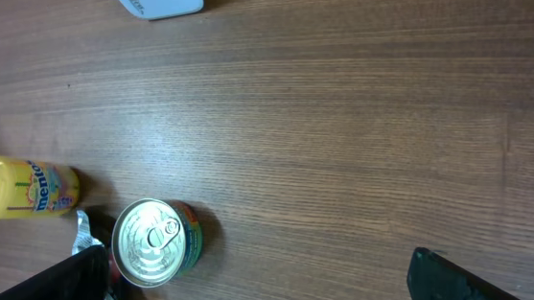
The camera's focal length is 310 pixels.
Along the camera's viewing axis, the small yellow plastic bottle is 262 millimeters out.
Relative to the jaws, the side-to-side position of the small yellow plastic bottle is 215 millimeters to the left.
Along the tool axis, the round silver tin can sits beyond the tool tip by 135 millimeters.
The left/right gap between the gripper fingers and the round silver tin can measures 89 millimeters to the left.
